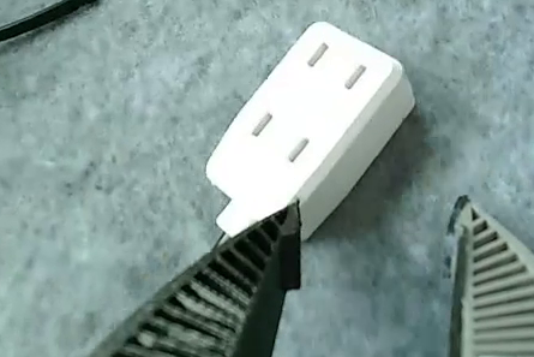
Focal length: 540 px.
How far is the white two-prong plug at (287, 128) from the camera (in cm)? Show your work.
True span ≈ 3.3 cm
Opposite edges: (251, 100), (355, 181)
Span in the image = √((355 - 251)² + (181 - 100)²) = 132 px
Distance = focal length · true span / span in the image = 540 · 3.3 / 132 = 13.5 cm
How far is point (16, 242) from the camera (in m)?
0.155
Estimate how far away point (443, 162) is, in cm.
13.4
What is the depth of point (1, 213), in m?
0.161
